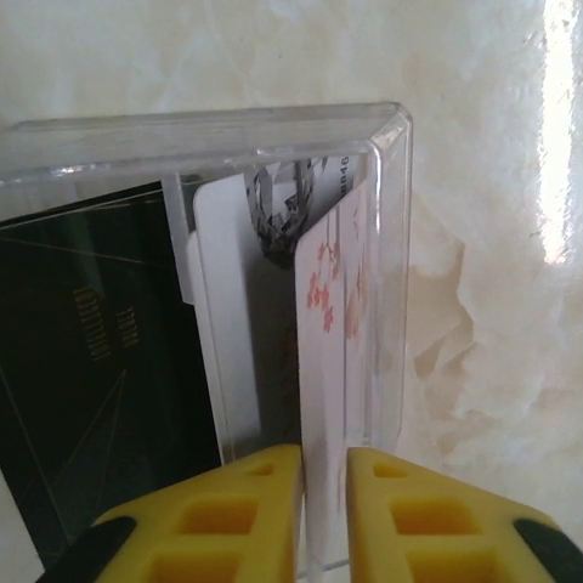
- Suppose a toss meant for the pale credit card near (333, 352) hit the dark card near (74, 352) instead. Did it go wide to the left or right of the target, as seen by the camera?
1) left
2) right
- 1
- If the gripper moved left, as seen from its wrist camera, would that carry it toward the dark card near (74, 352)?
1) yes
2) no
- 1
